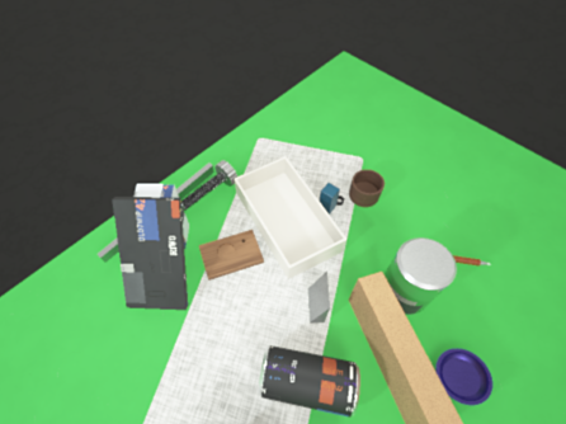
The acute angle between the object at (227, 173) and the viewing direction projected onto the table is 43°.
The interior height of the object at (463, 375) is 0.9 cm.
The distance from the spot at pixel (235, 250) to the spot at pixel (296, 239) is 10.4 cm.
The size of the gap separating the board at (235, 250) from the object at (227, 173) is 6.9 cm.
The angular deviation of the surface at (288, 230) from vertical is 90°.
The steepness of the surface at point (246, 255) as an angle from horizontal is 0°.
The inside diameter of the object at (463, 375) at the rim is 6.2 cm.
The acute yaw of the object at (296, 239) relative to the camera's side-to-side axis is 61°.
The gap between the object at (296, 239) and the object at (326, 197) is 0.8 cm.
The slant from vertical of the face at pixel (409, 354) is 90°.
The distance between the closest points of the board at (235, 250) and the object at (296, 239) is 1.1 cm.
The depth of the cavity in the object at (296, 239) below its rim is 4.2 cm.
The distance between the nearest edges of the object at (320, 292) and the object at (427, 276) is 8.7 cm.
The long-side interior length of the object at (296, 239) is 18.5 cm.
